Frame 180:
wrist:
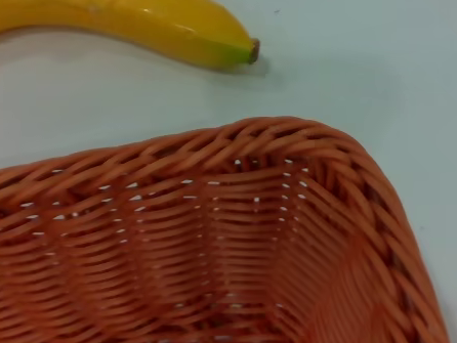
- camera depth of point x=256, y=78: 34 centimeters.
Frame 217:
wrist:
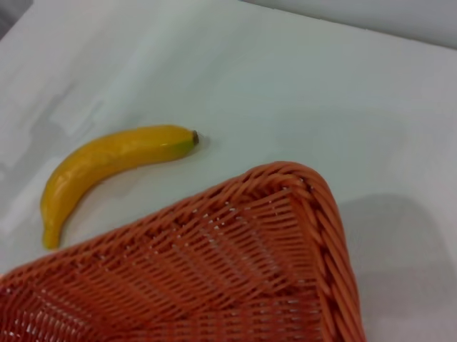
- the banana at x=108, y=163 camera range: 43 centimeters.
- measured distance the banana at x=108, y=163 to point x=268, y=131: 16 centimeters.
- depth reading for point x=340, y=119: 37 centimeters.
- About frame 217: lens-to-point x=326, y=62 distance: 41 centimeters.
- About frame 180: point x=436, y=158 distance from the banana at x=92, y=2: 19 centimeters.
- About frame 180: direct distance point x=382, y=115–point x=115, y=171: 17 centimeters.
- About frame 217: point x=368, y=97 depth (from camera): 37 centimeters.
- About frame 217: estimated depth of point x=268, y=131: 40 centimeters.
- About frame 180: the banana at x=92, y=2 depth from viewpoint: 32 centimeters.
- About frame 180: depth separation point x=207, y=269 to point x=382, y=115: 9 centimeters.
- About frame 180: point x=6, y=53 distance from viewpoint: 34 centimeters.
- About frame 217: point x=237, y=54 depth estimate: 46 centimeters.
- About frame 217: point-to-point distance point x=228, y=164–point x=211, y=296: 13 centimeters.
